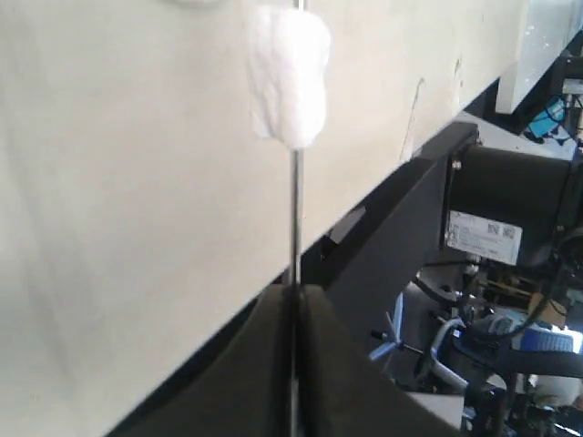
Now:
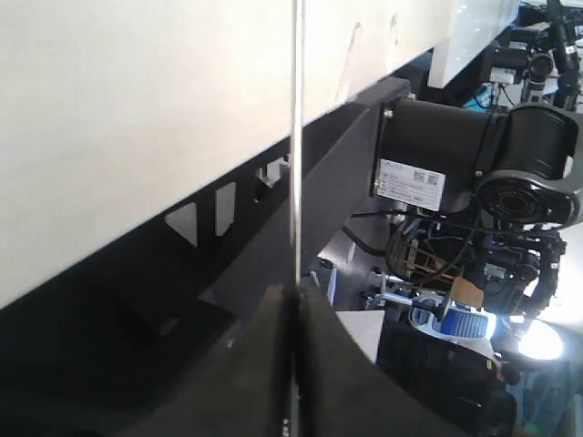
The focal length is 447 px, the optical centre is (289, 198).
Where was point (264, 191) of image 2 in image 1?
[331, 249]
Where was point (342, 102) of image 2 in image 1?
[407, 159]
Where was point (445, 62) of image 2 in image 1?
[514, 86]
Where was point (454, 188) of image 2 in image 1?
[532, 241]
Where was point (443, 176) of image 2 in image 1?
[520, 229]
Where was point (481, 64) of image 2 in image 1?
[552, 76]
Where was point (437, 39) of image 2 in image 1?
[504, 67]
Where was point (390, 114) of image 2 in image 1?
[458, 165]
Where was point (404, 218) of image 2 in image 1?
[477, 268]
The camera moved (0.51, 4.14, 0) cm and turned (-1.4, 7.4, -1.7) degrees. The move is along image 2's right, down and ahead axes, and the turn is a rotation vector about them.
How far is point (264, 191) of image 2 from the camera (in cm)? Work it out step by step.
Match in image 1: (331, 249)
Lens distortion: small
With the camera's turn undone = (331, 249) rotated by (1.4, -7.4, 1.7) degrees = (272, 238)
Parallax in y = 238 − 191 = 47 px
Pixels from centre = 238 − 198 = 40 px
Depth = (focal length × move down − pixels from centre × move ahead) ÷ parallax = (447 × 4.14 − 40 × 0) ÷ 47 = (1850.58 − 0) ÷ 47 = 1850.58 ÷ 47 = 39.4 cm
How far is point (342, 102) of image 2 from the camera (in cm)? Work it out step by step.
Match in image 1: (407, 159)
Lens distortion: small
With the camera's turn undone = (407, 159) rotated by (1.4, -7.4, 1.7) degrees = (348, 152)
Parallax in y = 152 − 102 = 50 px
Pixels from centre = 152 − 198 = -46 px
Depth = (focal length × move down − pixels from centre × move ahead) ÷ parallax = (447 × 4.14 − (-46) × 0) ÷ 50 = (1850.58 − 0) ÷ 50 = 1850.58 ÷ 50 = 37.0 cm
